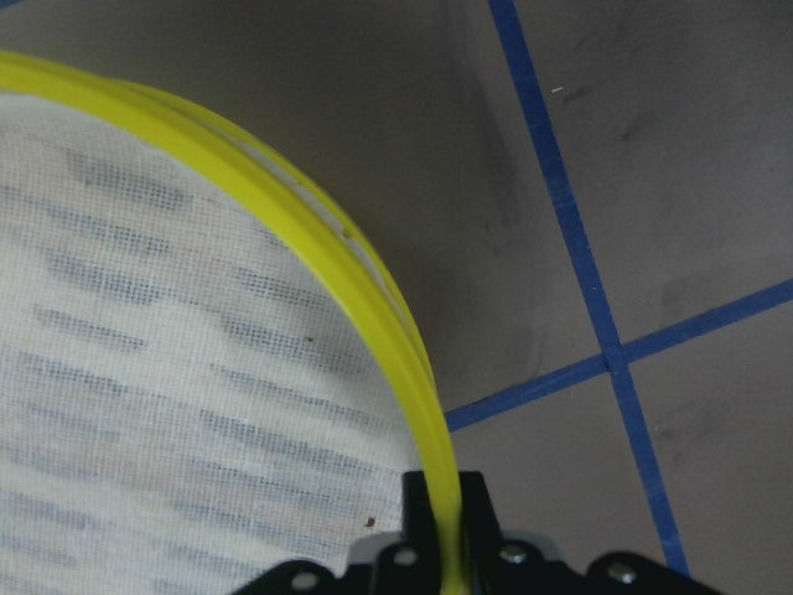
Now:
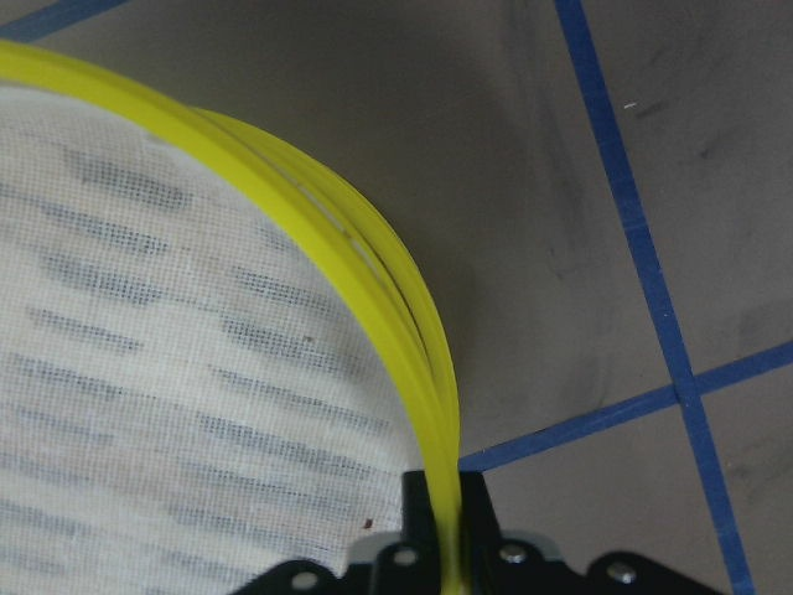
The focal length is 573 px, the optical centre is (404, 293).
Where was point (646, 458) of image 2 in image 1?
[579, 424]
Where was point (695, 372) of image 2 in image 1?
[623, 342]
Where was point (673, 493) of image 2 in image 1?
[605, 457]
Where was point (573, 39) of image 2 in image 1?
[503, 25]
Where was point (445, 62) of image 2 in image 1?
[382, 46]
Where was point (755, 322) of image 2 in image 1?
[676, 294]
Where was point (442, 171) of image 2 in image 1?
[382, 151]
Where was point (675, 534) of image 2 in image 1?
[608, 496]
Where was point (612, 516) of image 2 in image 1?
[549, 480]
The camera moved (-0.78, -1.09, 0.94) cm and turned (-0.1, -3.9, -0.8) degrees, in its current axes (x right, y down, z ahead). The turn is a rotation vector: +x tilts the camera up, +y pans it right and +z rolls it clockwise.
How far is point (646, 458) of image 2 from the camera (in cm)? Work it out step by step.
In image 1: (579, 424)
Lens distortion: small
With the camera's turn undone = (579, 424) rotated by (0.1, 3.9, 0.8) degrees = (621, 429)
Disparity in y = 429 - 458 = -29 px
Pixels from centre = 429 - 293 = 136 px
Depth = (focal length × move down - pixels from centre × move ahead) / disparity = (573 × (-1.09) - 136 × 0.94) / (-29) = (-624.57 - 127.84) / (-29) = -752.41 / (-29) = 25.9 cm
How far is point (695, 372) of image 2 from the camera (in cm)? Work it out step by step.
In image 1: (623, 342)
Lens distortion: small
With the camera's turn undone = (623, 342) rotated by (0.1, 3.9, 0.8) degrees = (668, 346)
Disparity in x = 668 - 695 = -27 px
Pixels from centre = 668 - 404 = 264 px
Depth = (focal length × move right - pixels from centre × move ahead) / disparity = (573 × (-0.78) - 264 × 0.94) / (-27) = (-446.94 - 248.16) / (-27) = -695.1 / (-27) = 25.7 cm
